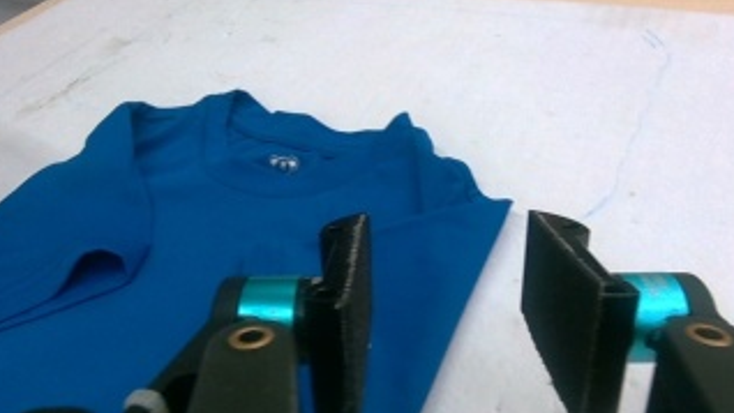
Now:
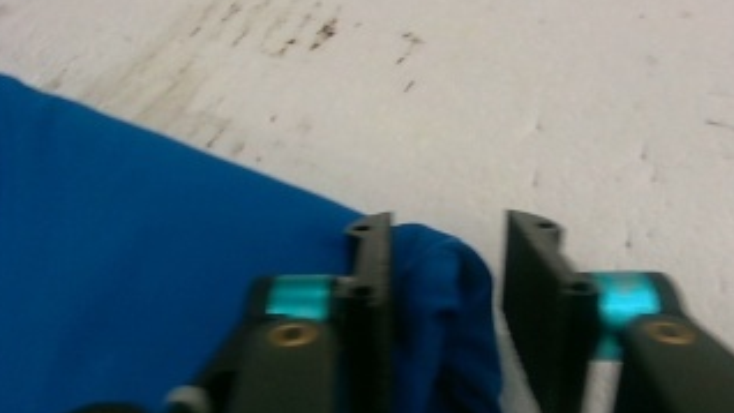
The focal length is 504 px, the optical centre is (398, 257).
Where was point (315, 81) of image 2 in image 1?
hidden
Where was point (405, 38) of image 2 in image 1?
hidden
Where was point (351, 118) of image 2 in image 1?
hidden
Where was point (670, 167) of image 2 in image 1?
out of view
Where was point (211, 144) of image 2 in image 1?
hidden
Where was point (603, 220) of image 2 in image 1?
out of view
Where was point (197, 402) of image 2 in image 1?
on the gripper
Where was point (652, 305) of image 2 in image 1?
on the gripper
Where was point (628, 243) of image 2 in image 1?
out of view
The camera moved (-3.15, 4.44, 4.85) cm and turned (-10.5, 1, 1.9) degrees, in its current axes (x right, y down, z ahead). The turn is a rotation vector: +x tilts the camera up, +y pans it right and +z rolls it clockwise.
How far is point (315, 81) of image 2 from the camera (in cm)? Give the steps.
Match in image 1: hidden, so can't triangulate
Depth by eye ≈ 16.5 cm
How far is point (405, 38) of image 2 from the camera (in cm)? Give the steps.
Match in image 1: hidden, so can't triangulate
Depth by eye ≈ 16.7 cm
